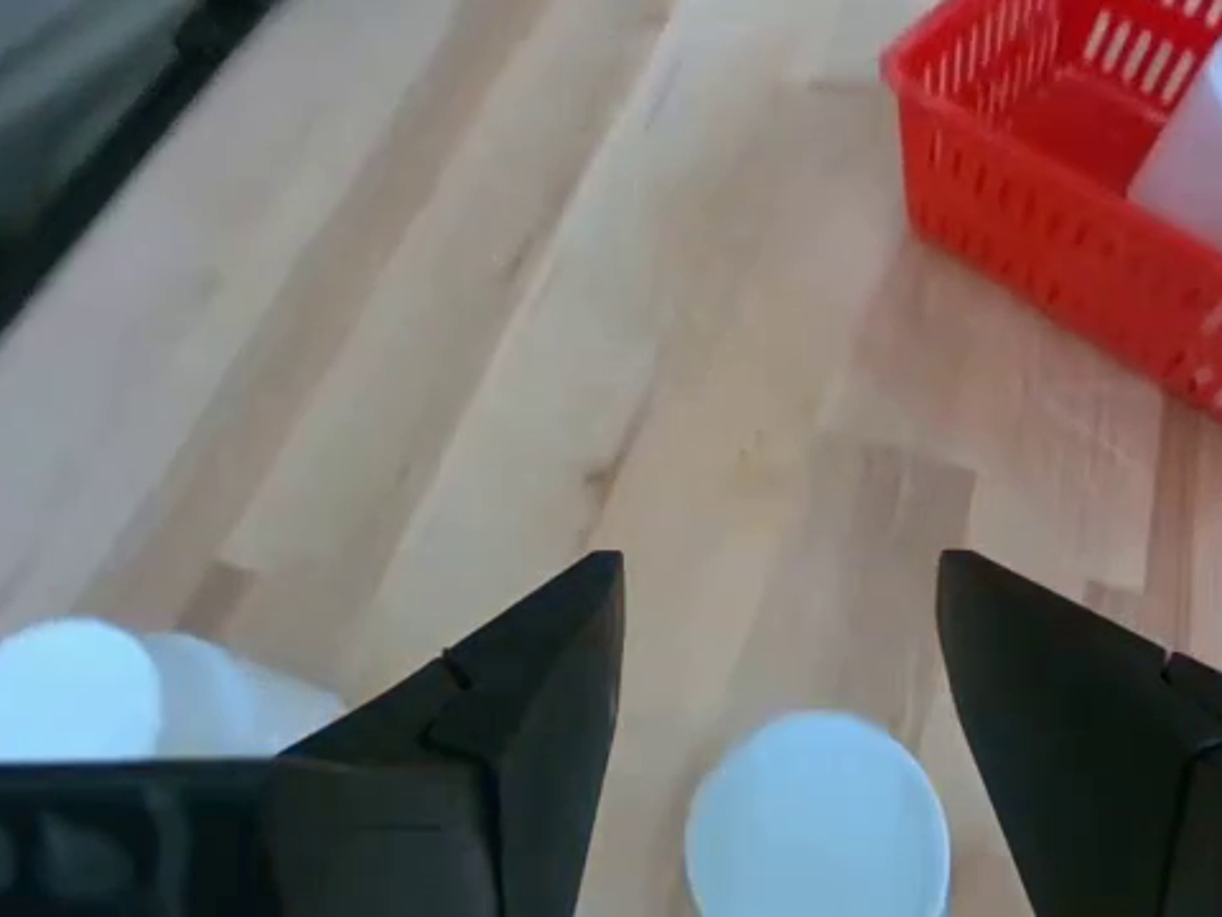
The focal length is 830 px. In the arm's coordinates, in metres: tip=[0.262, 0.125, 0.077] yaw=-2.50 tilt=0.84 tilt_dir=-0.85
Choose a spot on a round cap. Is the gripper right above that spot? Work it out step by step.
Round cap: at (818, 818)
Where the gripper would land: (800, 716)
Gap right in the image ~ 0.001 m
Gap up in the image ~ -0.025 m
Image right, in the arm's axes = (cos(yaw), sin(yaw)) = (cos(-2.50), sin(-2.50)) = (-0.801, -0.598)
Image up, in the arm's axes = (-sin(yaw), cos(yaw)) = (0.598, -0.801)
Move = gap right * image right + gap up * image up = 0.001 * (-0.801, -0.598) + (-0.025) * (0.598, -0.801) = (-0.016, 0.019) m
Target = tip + move = (0.262, 0.125) + (-0.016, 0.019) = (0.246, 0.144) m
Distance to move = sqrt((-0.016)**2 + 0.019**2) = 0.025 m
Lined up (within 0.02 m)? 0.025 >= 0.02, so no
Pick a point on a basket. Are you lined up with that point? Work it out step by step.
Basket: at (1039, 85)
Where the gripper would land: (800, 716)
Gap right in the image ~ 0.083 m
Gap up in the image ~ 0.191 m
Image right, in the arm's axes = (cos(yaw), sin(yaw)) = (cos(-2.50), sin(-2.50)) = (-0.801, -0.598)
Image up, in the arm's axes = (-sin(yaw), cos(yaw)) = (0.598, -0.801)
Move = gap right * image right + gap up * image up = 0.083 * (-0.801, -0.598) + 0.191 * (0.598, -0.801) = (0.048, -0.203) m
Target = tip + move = (0.262, 0.125) + (0.048, -0.203) = (0.310, -0.078) m
Distance to move = sqrt(0.048**2 + (-0.203)**2) = 0.209 m
Lined up (within 0.02 m)? 0.209 >= 0.02, so no
